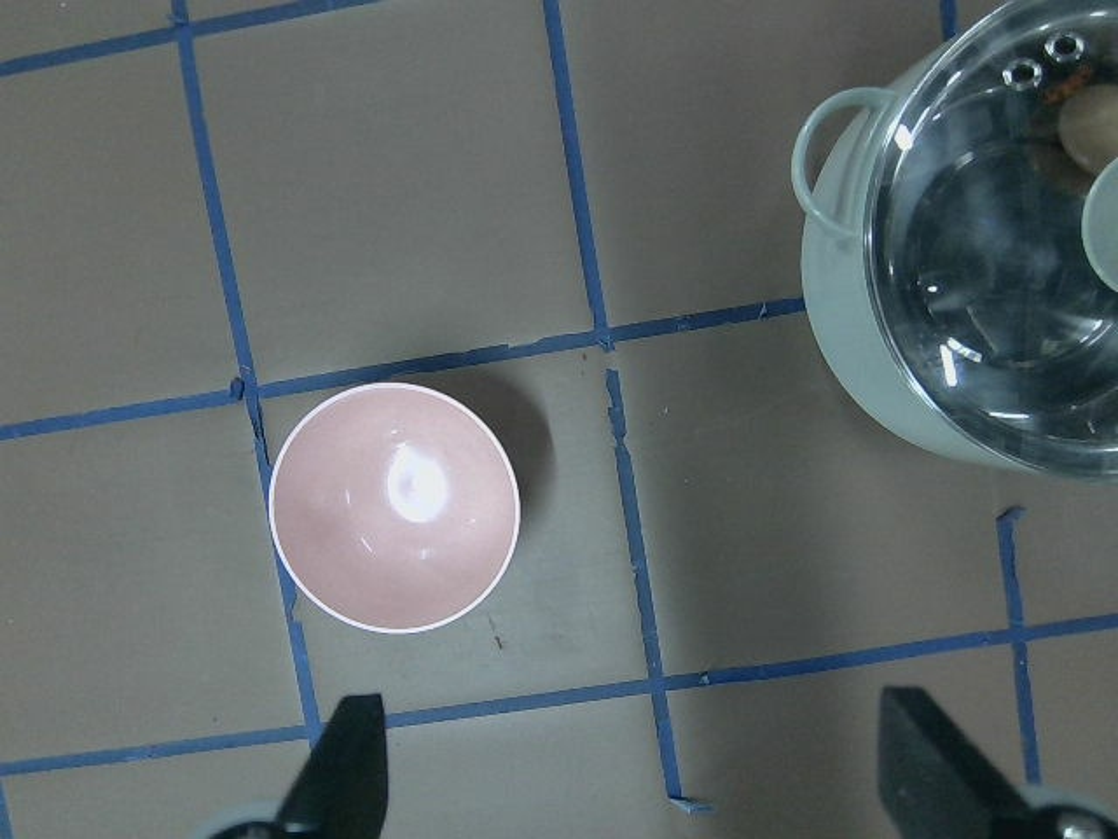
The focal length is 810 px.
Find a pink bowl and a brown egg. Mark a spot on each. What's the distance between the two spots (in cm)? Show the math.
Pink bowl: at (393, 499), depth ≈ 53.7 cm
Brown egg: at (1089, 114), depth ≈ 38.9 cm
Gap across the image ≈ 41.9 cm
Depth gap = 53.7 − 38.9 = 14.8 cm
Distance = √(gap across the image² + depth gap²) = √(41.9² + 14.8²) = 44.4 cm
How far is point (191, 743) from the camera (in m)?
0.568
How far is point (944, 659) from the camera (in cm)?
53.6
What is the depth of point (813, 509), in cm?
53.2
